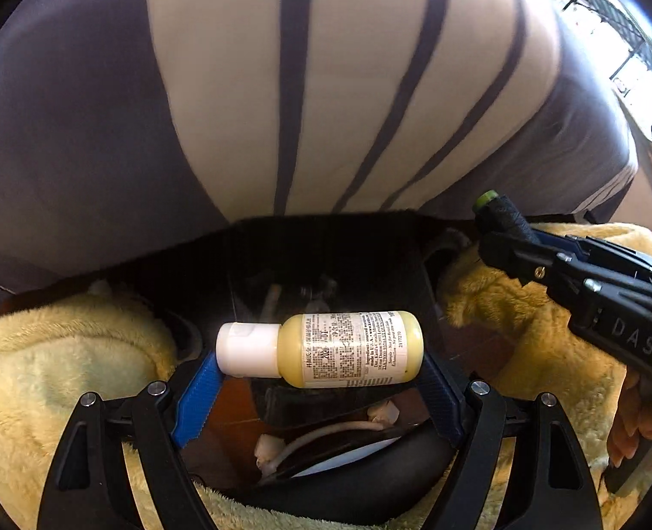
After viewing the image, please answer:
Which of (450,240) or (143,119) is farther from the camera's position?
(450,240)

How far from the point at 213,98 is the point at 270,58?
2.5cm

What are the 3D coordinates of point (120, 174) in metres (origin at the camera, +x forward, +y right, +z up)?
(0.087, -0.092, 0.041)

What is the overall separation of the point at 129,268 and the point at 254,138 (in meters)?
0.389

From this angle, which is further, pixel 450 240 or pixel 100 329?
pixel 450 240

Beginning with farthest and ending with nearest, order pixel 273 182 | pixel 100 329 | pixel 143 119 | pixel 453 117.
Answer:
pixel 100 329
pixel 273 182
pixel 453 117
pixel 143 119

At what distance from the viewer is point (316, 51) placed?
70mm

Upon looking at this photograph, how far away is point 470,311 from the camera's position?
34.9cm

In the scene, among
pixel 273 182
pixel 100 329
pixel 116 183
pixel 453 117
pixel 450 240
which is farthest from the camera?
pixel 450 240

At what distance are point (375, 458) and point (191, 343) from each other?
313mm

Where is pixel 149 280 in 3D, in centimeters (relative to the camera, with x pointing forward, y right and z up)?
(36.1, -28.8, -2.6)

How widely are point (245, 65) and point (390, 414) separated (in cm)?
47.2

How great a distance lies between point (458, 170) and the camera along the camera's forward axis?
0.178 meters

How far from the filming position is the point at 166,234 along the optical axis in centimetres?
17.2

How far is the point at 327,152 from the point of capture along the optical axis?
0.131 m

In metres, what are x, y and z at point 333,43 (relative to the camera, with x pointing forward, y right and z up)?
(0.068, 0.003, 0.077)

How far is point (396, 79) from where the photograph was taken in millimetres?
87

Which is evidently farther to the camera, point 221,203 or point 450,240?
point 450,240

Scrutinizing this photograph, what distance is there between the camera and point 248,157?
114 millimetres

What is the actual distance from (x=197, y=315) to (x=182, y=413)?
0.361 metres

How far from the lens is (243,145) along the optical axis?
0.342 feet

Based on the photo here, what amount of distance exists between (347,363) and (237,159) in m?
0.101

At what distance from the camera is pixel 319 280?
1.433ft
